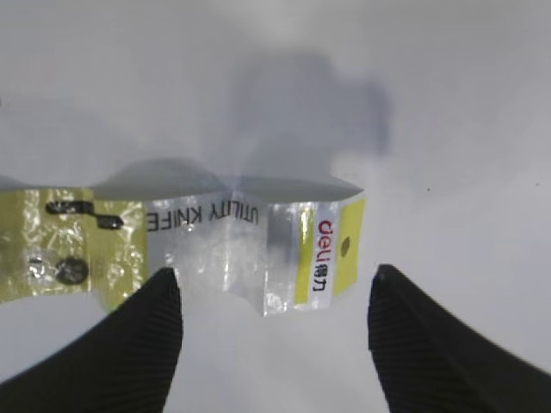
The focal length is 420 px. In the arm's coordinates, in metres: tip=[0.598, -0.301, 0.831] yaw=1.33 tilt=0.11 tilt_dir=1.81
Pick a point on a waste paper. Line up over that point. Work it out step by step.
Waste paper: pixel (207, 246)
Going straight down, the gripper lands at: (266, 246)
Gap right in the image: about -0.020 m
Gap up in the image: about -0.006 m
Image right, in the arm's axes = (cos(yaw), sin(yaw)) = (cos(1.33), sin(1.33)) = (0.238, 0.971)
Image up, in the arm's axes = (-sin(yaw), cos(yaw)) = (-0.971, 0.238)
Move = gap right * image right + gap up * image up = -0.020 * (0.238, 0.971) + (-0.006) * (-0.971, 0.238) = (0.001, -0.021) m
Target = tip + move = (0.598, -0.301) + (0.001, -0.021) = (0.599, -0.322) m
Distance to move = sqrt(0.001^2 + (-0.021)^2) = 0.021 m
Already lined up (within 0.02 m)? 0.021 >= 0.02, so no
